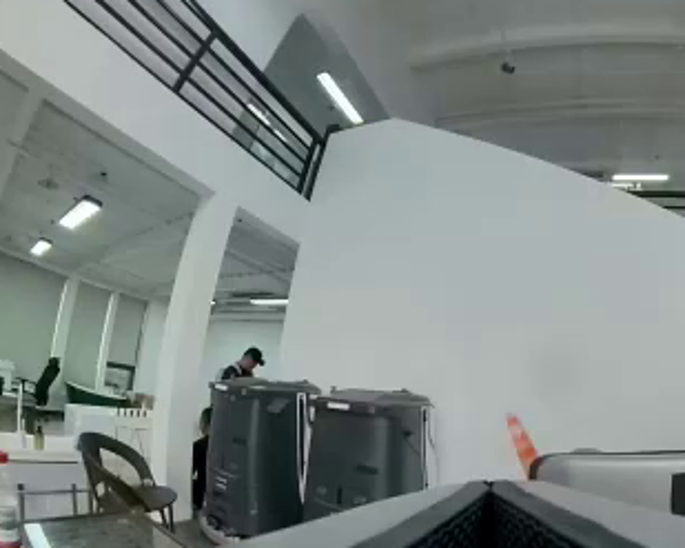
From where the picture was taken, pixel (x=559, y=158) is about 5.57 metres away.
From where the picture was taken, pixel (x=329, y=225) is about 3.23 metres away.
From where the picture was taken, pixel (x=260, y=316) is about 6.72 metres away.
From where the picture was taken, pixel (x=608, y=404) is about 1.41 metres away.
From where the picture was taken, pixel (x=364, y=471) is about 1.43 metres away.
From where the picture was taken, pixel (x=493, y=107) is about 5.15 metres away.
